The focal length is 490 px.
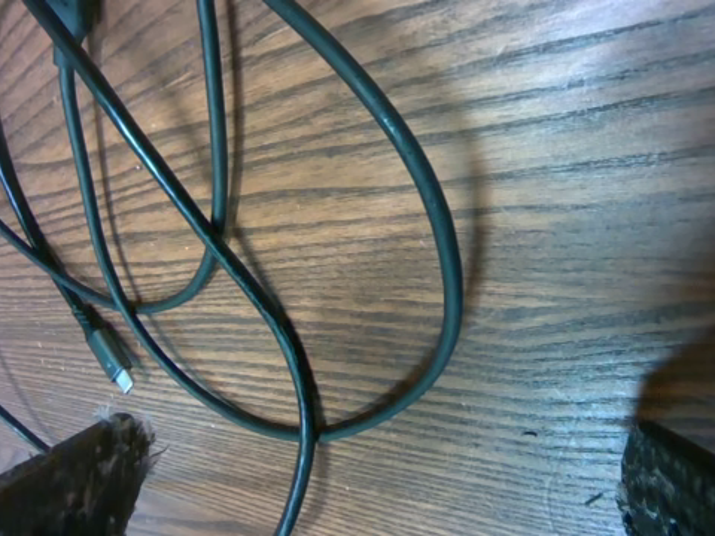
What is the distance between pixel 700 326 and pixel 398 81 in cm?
7.7

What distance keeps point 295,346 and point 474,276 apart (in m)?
0.06

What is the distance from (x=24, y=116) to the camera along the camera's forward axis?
19.4cm

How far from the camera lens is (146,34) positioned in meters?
0.14

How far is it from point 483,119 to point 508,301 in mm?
39

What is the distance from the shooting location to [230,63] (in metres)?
0.13

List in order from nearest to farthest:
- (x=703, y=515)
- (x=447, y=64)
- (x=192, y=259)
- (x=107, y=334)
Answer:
(x=703, y=515) < (x=447, y=64) < (x=192, y=259) < (x=107, y=334)

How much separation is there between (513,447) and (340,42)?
0.10 meters

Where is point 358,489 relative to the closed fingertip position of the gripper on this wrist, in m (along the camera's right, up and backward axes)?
(-0.006, -0.035, -0.058)

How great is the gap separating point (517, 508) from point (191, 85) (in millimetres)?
143

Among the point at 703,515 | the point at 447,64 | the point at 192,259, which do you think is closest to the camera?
the point at 703,515

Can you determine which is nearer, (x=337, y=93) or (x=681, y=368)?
(x=681, y=368)

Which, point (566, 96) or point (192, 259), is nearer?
point (566, 96)

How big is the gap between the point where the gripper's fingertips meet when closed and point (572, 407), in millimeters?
42

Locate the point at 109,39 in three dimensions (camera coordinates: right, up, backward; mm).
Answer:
(-75, 70, -151)

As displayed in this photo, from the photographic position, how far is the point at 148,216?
16.9 centimetres

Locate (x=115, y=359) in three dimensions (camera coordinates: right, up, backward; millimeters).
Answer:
(-98, -37, -203)

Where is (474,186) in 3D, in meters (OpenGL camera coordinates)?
(0.025, 0.017, -0.100)

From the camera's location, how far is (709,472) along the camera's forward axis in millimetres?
68

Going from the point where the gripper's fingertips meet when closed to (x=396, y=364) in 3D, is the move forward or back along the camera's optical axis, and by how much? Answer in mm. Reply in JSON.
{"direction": "forward", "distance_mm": 33}

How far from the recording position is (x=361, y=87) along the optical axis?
95 mm

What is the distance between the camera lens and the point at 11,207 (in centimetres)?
22.6

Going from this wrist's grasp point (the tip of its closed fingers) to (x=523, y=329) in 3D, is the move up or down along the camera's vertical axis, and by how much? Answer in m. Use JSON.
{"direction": "up", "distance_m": 0.021}

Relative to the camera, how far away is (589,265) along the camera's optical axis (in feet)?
0.30

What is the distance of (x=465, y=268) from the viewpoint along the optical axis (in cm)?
10.8
